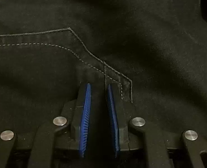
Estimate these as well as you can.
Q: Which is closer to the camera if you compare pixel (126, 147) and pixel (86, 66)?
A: Pixel (126, 147).
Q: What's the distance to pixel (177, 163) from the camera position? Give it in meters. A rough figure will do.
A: 0.07 meters.
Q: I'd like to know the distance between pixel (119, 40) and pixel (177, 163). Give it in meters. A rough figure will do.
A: 0.11 meters.
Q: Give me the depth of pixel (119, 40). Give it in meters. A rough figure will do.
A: 0.14 meters.
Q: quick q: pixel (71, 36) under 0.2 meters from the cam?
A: Yes.
